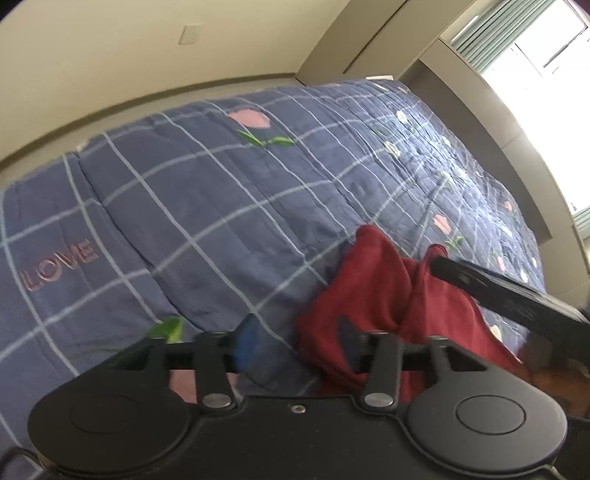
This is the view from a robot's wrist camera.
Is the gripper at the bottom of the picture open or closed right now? It's open.
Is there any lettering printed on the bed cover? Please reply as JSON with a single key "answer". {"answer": "yes"}
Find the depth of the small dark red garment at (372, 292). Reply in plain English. It's about 218 millimeters away.
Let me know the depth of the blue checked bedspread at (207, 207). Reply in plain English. Estimated at 200 millimeters.
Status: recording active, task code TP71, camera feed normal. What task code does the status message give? TP71
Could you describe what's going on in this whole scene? A black gripper is held over a bed with a blue checked, flower-patterned cover, and a crumpled dark red cloth lies on it near the gripper. Another dark device, with what looks like a hand by it, comes in from the right. A cream wall is behind the bed, and bright light comes in at the upper right.
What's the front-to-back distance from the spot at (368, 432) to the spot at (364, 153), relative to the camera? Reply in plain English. The gap is 331 millimeters.
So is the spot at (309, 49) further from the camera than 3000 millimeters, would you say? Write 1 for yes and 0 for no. 0
